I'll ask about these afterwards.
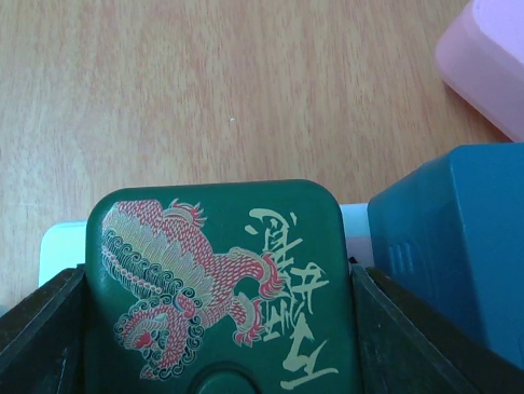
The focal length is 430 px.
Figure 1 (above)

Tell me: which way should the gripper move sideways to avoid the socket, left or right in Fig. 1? left
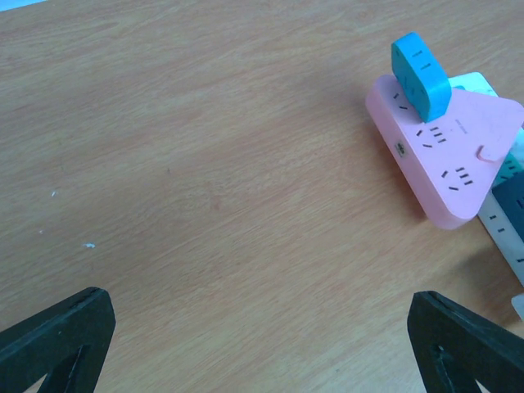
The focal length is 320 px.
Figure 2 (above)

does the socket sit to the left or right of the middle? right
